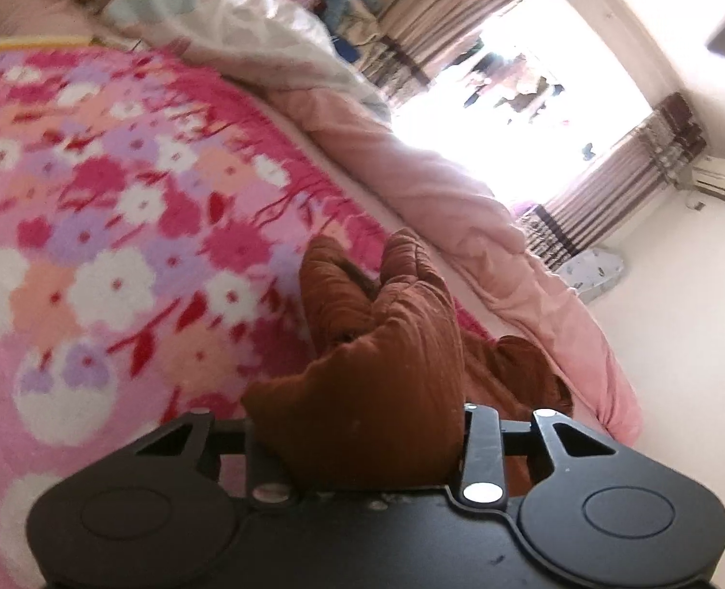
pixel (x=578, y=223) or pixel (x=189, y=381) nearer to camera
pixel (x=189, y=381)
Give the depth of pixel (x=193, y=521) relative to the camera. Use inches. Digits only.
1.9
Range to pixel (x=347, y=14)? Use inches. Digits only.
69.3
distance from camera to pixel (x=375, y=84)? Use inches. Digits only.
75.9
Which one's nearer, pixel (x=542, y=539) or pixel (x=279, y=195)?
pixel (x=542, y=539)
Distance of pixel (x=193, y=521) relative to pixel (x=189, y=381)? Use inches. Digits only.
4.9
